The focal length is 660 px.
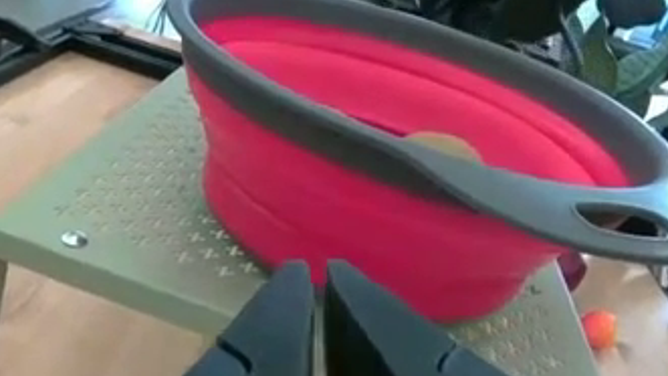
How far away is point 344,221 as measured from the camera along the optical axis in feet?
0.645

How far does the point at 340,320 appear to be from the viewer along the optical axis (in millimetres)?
91

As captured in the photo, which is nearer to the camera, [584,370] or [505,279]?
[505,279]

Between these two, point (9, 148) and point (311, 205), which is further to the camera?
point (9, 148)

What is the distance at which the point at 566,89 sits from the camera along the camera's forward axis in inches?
12.44

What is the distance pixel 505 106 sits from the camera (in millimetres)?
331

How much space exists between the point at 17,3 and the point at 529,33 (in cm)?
363.8

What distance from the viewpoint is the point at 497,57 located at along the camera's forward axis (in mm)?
337

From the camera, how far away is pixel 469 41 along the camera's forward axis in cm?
34.3

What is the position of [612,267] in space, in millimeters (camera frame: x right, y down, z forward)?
(288, 83, 726)

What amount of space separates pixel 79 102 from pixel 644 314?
59.8 cm

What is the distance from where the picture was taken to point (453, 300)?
22.3 cm

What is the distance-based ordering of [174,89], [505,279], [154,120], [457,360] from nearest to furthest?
[457,360]
[505,279]
[154,120]
[174,89]

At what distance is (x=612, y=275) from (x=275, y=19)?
524 mm

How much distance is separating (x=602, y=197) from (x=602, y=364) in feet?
1.375

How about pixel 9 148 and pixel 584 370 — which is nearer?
pixel 584 370

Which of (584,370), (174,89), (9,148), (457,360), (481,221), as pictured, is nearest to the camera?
(457,360)

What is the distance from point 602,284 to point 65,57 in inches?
25.38

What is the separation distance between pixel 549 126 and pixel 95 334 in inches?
11.13

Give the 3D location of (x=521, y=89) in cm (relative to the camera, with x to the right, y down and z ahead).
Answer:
(9.0, -4.8, 32.9)

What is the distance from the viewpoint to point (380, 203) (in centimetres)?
18.6

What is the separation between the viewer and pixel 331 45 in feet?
1.110

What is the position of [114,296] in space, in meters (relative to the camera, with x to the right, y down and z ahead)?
(-0.076, 0.037, 0.218)
